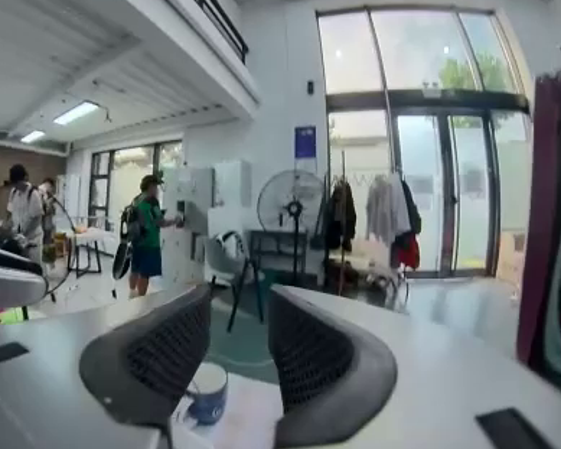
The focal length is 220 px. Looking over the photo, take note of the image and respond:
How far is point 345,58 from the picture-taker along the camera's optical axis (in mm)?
2776

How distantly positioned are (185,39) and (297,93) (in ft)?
6.206

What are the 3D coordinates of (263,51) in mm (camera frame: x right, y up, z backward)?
(-189, 2754, -2820)

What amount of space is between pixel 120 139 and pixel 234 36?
3167mm

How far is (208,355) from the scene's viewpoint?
54.70 inches

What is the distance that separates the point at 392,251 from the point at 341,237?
0.841 m

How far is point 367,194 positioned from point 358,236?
56.8 cm

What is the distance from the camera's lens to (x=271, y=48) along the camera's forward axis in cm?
279.1

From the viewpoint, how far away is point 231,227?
2.713 metres

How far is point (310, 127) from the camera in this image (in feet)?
9.283

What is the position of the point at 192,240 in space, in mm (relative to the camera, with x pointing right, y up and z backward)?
(-1204, -247, -2883)

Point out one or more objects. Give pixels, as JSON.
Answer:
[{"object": "cup", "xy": [205, 390]}]

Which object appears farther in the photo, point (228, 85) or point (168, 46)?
point (228, 85)

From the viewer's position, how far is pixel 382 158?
9.498 feet

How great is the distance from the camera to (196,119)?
3106 mm

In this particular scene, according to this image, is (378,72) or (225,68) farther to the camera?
(378,72)

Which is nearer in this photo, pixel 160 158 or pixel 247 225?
pixel 247 225

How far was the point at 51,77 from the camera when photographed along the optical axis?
4.543ft
